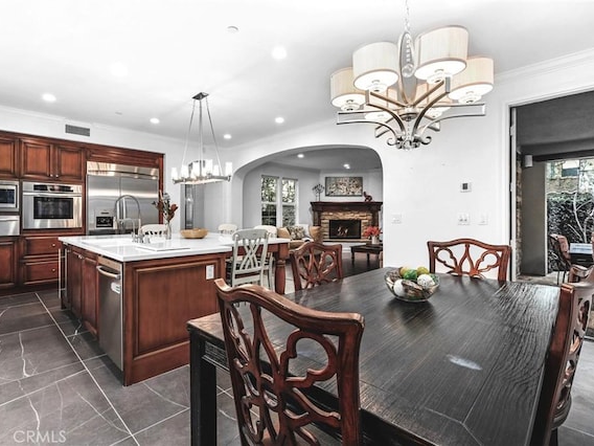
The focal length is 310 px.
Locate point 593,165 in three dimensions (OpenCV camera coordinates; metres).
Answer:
(5.33, -1.03, 5.91)

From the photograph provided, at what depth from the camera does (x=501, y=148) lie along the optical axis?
3.34 metres

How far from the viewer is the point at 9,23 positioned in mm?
2276

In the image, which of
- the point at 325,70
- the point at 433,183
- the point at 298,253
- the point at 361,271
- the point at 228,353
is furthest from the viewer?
the point at 361,271

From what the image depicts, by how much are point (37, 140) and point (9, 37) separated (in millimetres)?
2477

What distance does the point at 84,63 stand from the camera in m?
2.91

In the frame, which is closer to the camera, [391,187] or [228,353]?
[228,353]

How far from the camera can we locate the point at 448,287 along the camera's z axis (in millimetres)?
1922

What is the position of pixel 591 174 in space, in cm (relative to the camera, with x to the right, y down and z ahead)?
(531, -88, 593)

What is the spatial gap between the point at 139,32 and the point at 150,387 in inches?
105

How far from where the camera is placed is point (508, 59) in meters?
2.99

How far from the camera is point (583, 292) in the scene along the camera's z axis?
33.6 inches

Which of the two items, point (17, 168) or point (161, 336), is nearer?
point (161, 336)

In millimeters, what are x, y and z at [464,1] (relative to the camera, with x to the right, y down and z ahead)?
(1123, -1486, 2161)

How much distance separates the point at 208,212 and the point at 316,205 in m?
3.76

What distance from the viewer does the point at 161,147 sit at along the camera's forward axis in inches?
226

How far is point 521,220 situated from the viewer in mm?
6478

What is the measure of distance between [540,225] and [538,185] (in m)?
0.78

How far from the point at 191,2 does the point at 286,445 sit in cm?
256

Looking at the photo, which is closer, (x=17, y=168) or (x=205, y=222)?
(x=17, y=168)

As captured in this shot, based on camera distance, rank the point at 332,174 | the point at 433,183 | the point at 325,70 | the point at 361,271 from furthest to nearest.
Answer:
the point at 332,174, the point at 361,271, the point at 433,183, the point at 325,70

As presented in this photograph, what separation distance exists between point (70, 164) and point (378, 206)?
7675 millimetres

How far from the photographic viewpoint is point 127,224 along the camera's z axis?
5179 mm
